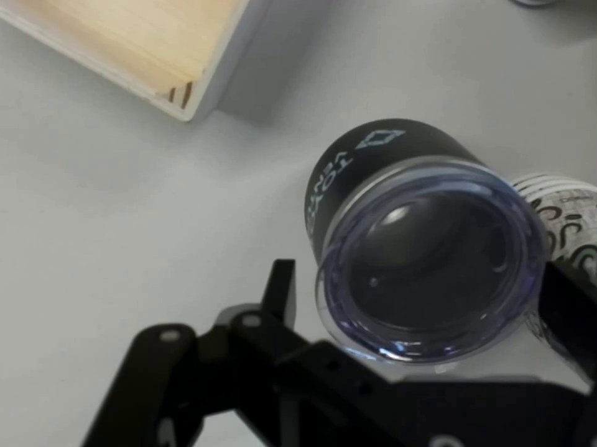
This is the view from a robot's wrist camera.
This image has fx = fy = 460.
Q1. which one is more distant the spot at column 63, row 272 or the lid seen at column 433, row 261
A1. The spot at column 63, row 272

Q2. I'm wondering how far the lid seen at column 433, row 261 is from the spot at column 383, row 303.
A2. 0.024 metres

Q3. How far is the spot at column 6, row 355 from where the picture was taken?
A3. 0.311 metres

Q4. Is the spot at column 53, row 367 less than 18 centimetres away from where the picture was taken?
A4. Nope

